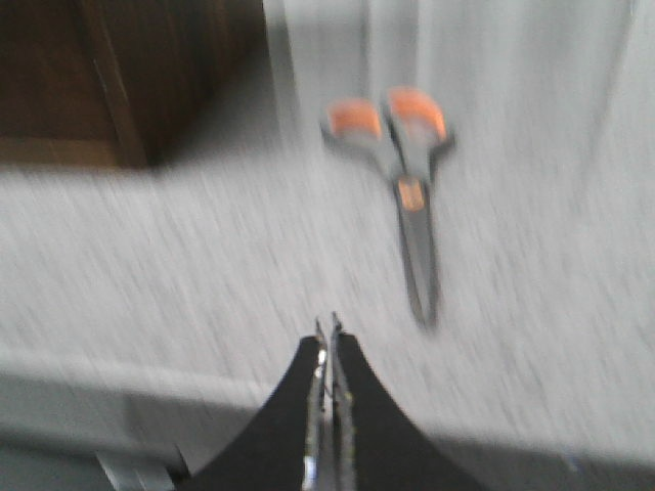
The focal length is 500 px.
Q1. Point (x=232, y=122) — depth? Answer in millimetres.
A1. 347 mm.

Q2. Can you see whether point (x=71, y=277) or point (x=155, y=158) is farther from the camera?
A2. Point (x=155, y=158).

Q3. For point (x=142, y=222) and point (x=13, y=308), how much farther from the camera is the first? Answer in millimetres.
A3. 45 mm.

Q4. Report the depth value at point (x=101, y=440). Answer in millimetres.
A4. 205 mm.

